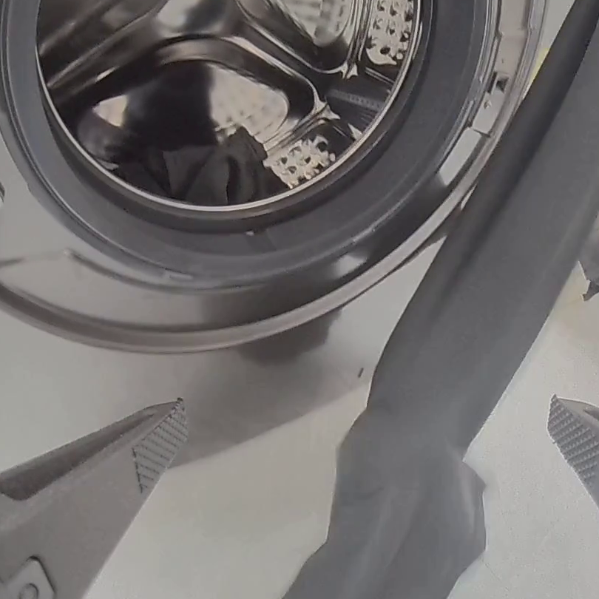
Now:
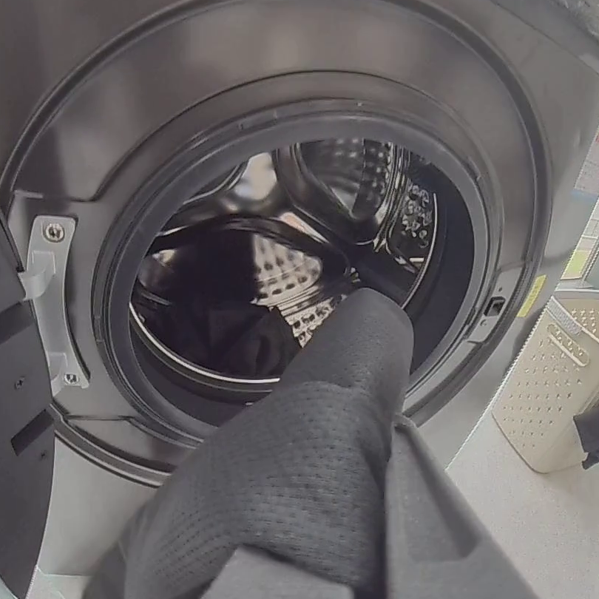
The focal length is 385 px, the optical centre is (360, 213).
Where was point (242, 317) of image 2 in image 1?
[204, 153]
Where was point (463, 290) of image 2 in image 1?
[465, 48]
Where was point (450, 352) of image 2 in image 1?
[454, 142]
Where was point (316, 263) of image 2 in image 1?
[282, 100]
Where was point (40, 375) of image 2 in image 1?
out of view
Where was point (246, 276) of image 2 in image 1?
[205, 120]
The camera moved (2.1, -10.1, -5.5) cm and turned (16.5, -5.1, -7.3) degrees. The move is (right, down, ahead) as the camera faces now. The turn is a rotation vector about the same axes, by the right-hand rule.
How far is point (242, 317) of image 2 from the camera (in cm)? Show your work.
In image 1: (204, 153)
Lens distortion: too large to triangulate
Estimated depth ≈ 47.2 cm
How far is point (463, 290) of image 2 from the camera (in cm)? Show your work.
In image 1: (465, 48)
Lens distortion: too large to triangulate
Estimated depth ≈ 35.7 cm
